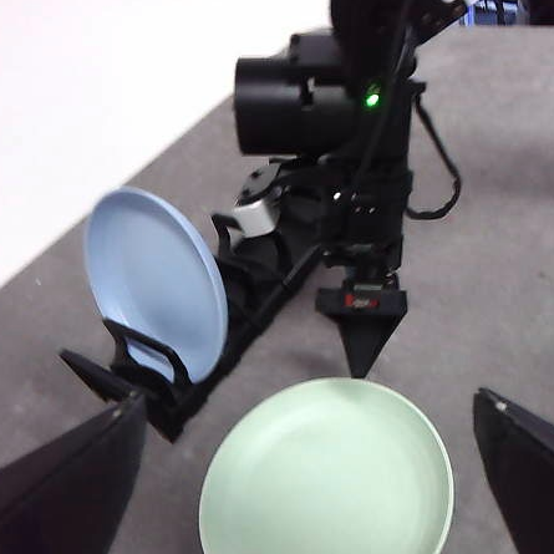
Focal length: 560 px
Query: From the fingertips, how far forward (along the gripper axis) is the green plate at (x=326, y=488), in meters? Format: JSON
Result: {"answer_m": 0.275}
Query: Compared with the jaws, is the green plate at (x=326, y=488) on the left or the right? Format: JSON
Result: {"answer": "right"}
